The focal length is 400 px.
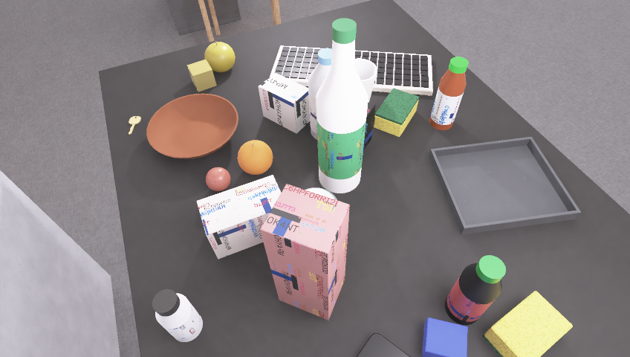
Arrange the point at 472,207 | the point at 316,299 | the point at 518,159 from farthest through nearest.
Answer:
the point at 518,159
the point at 472,207
the point at 316,299

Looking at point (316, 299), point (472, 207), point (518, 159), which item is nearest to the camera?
point (316, 299)

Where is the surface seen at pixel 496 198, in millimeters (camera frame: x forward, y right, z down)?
(679, 312, 34)

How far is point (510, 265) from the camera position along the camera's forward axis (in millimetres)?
607

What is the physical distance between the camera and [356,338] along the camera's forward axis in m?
0.547

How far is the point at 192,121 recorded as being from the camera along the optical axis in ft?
2.681

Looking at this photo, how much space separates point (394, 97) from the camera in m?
0.791

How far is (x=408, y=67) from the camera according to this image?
0.885m

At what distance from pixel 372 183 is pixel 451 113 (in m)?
0.208

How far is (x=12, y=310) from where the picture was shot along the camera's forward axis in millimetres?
881

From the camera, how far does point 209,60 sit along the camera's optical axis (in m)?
0.879

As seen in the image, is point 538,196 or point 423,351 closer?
point 423,351

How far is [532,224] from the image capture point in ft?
2.126

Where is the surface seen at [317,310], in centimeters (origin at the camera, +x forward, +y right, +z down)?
(54.9, 0.4, 18.3)

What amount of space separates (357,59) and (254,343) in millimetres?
550

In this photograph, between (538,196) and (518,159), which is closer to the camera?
(538,196)

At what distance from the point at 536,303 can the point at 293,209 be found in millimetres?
359

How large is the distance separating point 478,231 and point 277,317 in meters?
0.347

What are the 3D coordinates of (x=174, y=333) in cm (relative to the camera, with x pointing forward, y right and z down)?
(52.0, -18.5, 20.4)

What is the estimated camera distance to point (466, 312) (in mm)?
519

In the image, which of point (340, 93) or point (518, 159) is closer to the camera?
point (340, 93)

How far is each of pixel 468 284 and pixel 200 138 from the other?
0.554 m

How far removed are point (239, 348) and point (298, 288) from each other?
125mm
